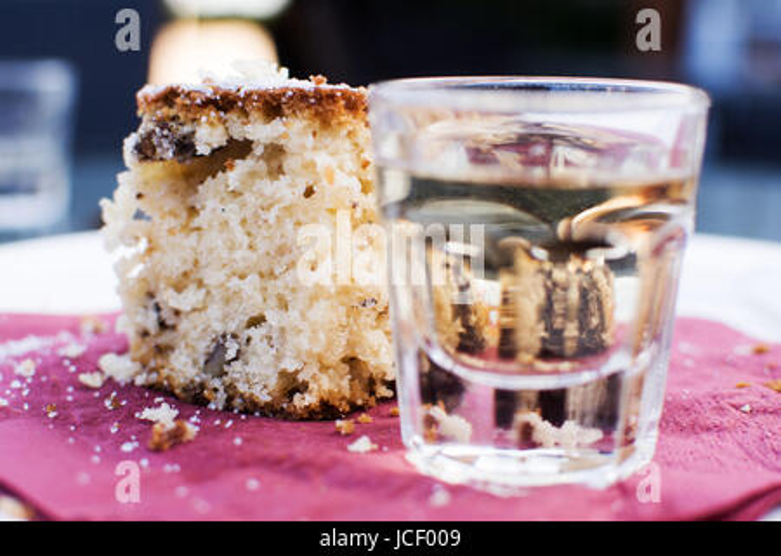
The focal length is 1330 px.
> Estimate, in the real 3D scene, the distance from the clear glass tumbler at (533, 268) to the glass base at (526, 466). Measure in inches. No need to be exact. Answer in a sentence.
The clear glass tumbler at (533, 268) and the glass base at (526, 466) are 1 inch apart.
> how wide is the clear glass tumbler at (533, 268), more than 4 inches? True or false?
False
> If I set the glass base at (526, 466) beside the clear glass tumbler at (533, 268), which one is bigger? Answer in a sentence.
Going by longest dimension, the larger of the glass base at (526, 466) and the clear glass tumbler at (533, 268) is the clear glass tumbler.
